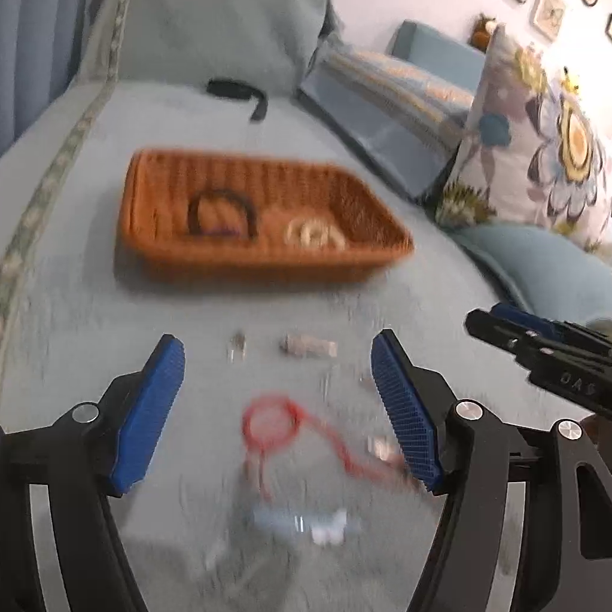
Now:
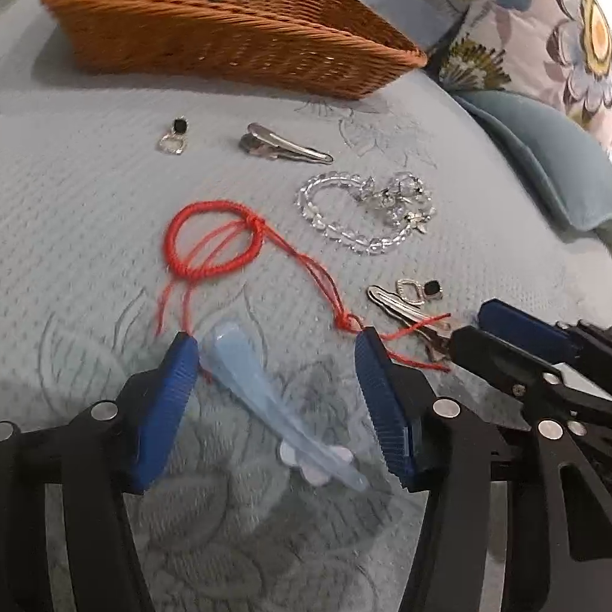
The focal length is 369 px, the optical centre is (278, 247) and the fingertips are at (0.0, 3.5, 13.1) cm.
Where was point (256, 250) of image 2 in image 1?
[298, 430]
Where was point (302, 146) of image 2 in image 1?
[323, 343]
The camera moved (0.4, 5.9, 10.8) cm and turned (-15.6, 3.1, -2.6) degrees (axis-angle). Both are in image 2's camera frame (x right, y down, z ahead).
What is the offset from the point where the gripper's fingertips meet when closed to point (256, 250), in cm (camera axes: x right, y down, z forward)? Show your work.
In image 1: (298, 430)
Lens distortion: too large to triangulate
Depth by eye: about 15.4 cm
Right of the camera = (x - centre x) * depth / focal length = (256 - 278) * 15.4 / 369 = -0.9 cm
Down from the camera = (y - centre y) * depth / focal length = (250 - 247) * 15.4 / 369 = 0.1 cm
From the fingertips = (right, down, depth) - fingertips = (-0.9, 0.1, 15.4) - (0.0, 3.5, 13.1) = (-0.9, -3.4, 2.3) cm
If I closed now, would that point be between the fingertips? no
